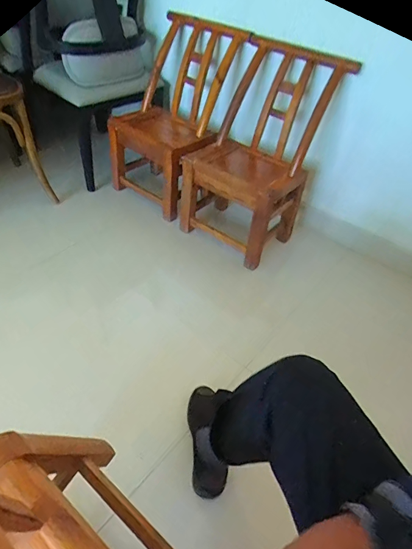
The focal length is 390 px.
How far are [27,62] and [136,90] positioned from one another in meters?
0.428

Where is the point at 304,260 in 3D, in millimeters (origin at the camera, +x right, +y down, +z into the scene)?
(435, -63, 1706)

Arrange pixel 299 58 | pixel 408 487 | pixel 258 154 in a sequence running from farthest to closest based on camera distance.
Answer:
pixel 258 154 → pixel 299 58 → pixel 408 487

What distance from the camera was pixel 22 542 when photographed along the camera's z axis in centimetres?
48.3

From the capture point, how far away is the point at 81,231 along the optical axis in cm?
180.3

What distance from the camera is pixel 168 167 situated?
4.604ft

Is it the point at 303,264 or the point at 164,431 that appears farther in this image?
the point at 164,431

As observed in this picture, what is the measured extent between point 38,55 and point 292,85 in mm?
973

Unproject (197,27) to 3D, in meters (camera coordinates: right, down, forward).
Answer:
(-0.030, -0.905, 1.411)

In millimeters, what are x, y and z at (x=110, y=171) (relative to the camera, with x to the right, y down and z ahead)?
(-415, -444, 1669)

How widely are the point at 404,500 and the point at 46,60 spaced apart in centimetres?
171.0

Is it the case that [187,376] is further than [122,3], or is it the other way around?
[187,376]

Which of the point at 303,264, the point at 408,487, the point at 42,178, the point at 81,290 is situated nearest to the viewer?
the point at 408,487

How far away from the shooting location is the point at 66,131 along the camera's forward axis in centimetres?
158.5

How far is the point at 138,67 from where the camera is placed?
1.587 metres

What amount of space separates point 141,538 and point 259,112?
1.299 meters

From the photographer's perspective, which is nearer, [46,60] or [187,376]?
[46,60]

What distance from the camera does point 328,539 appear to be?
1.157ft

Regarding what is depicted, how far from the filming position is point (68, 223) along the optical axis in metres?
1.773

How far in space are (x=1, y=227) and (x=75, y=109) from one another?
2.047 feet

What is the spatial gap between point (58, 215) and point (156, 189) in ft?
1.525

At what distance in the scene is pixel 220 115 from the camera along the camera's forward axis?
4.877 feet

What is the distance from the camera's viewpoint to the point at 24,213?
171.0 cm
